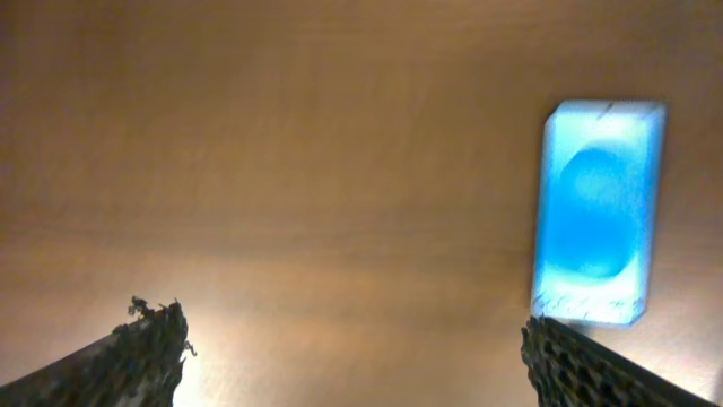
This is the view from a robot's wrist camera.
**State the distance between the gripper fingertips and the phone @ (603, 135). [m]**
Approximately 0.268 meters.

